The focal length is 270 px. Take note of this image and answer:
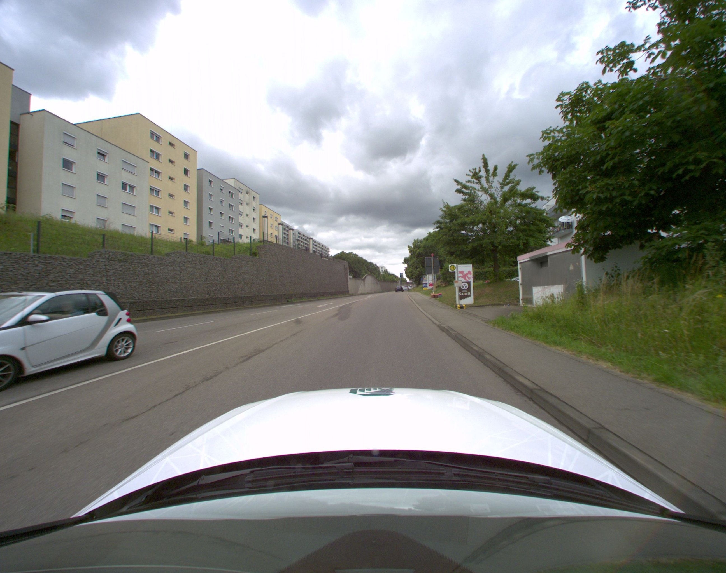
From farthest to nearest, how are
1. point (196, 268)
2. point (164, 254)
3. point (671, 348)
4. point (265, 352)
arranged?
point (196, 268)
point (164, 254)
point (265, 352)
point (671, 348)

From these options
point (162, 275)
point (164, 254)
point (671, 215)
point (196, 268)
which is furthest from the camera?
point (196, 268)

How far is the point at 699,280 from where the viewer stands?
4721mm

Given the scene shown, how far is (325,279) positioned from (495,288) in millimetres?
27034

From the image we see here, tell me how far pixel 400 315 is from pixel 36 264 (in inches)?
585

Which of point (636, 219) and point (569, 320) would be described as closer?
point (569, 320)

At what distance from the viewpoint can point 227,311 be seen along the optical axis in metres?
18.6

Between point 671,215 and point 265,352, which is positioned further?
point 671,215

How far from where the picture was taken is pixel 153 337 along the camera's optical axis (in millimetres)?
8347

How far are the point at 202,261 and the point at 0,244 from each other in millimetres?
8342

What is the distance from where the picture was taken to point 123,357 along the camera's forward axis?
589 centimetres

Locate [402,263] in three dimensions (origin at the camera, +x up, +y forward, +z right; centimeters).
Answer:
(559, 7216, 919)

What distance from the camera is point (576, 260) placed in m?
10.2

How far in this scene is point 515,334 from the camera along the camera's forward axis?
695 cm

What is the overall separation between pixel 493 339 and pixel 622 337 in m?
2.34

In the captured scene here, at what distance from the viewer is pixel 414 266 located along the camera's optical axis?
6879 centimetres

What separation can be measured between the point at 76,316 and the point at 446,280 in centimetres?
3179

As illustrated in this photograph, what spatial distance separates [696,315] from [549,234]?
1378 centimetres

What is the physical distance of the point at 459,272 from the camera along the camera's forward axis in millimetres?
16511

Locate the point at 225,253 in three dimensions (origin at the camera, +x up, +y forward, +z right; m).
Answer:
(2.60, 23.15, -12.11)

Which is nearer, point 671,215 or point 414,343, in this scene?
point 414,343

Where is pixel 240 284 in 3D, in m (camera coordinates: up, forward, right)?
(0.03, 21.90, -10.30)

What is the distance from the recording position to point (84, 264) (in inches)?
467
